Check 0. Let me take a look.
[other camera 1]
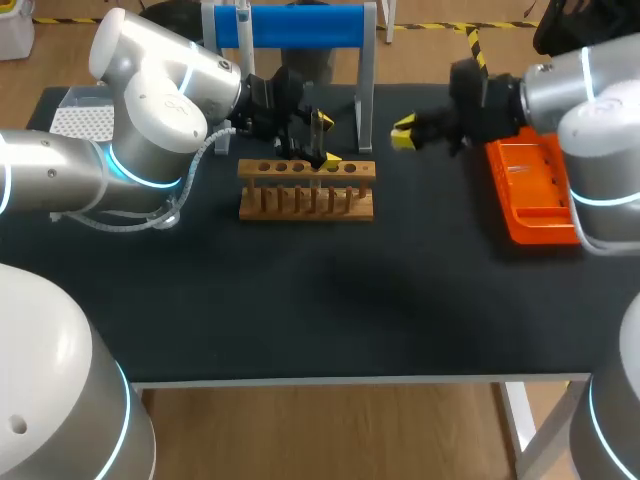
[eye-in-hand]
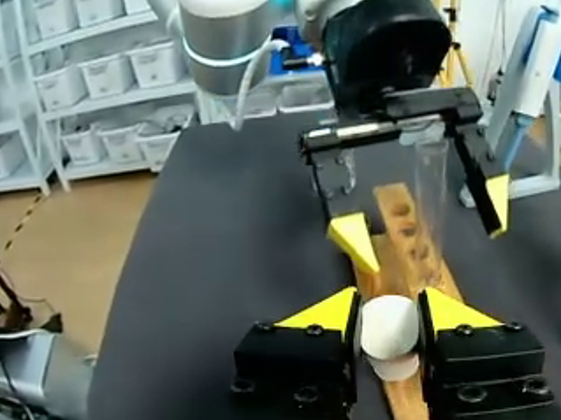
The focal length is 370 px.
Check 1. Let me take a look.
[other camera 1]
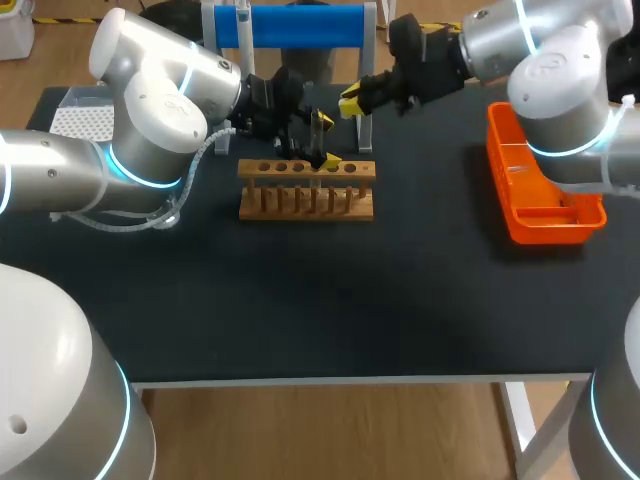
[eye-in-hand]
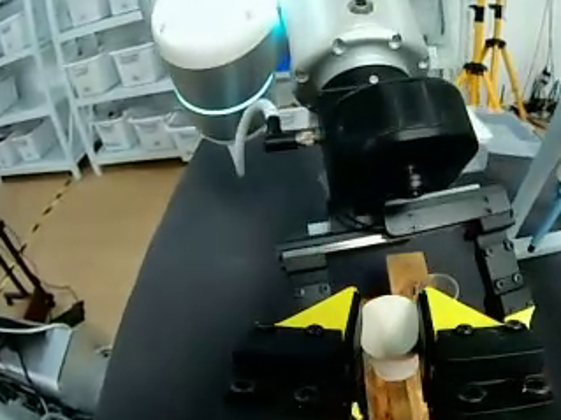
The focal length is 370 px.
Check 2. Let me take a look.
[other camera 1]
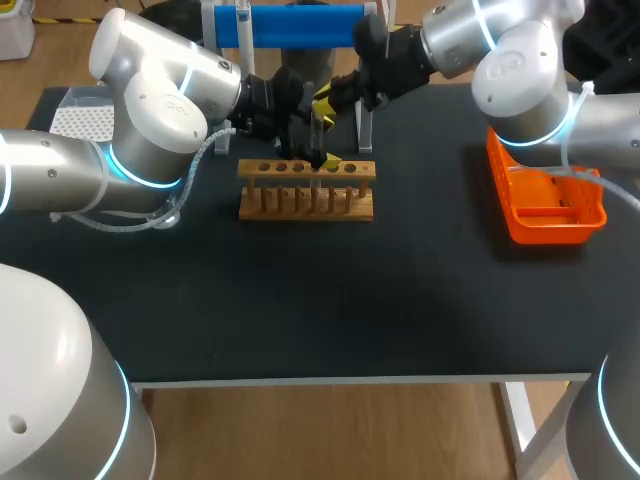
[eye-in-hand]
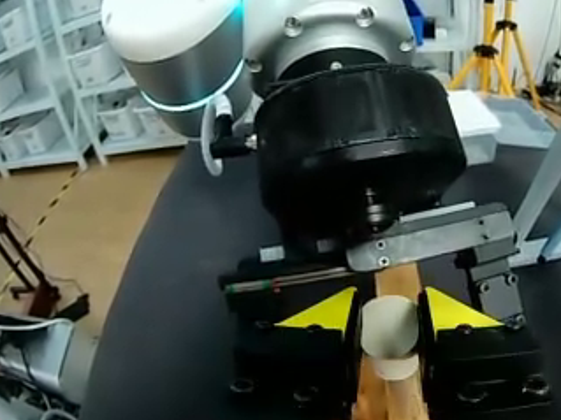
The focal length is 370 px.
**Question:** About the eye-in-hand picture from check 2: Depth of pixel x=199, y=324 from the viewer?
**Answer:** about 40.2 centimetres

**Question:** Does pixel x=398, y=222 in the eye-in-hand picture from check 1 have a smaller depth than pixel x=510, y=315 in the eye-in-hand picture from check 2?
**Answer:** no

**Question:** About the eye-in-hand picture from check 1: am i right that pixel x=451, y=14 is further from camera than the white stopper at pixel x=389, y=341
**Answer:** yes

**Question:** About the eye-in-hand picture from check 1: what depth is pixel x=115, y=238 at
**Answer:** about 183.7 centimetres

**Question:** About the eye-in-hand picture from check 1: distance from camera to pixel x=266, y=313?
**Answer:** about 42.2 centimetres

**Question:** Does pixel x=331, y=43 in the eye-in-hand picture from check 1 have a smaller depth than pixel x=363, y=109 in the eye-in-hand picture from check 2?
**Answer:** no

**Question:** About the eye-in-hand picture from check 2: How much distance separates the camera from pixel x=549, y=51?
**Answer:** about 185.9 centimetres

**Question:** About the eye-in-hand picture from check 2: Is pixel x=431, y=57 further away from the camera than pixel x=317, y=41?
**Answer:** yes

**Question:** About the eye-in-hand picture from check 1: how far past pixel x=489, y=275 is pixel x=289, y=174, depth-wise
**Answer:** about 45.2 centimetres

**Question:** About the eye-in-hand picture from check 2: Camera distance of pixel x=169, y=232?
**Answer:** about 52.7 centimetres

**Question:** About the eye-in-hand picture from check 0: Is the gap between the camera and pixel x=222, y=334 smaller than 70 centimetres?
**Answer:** yes

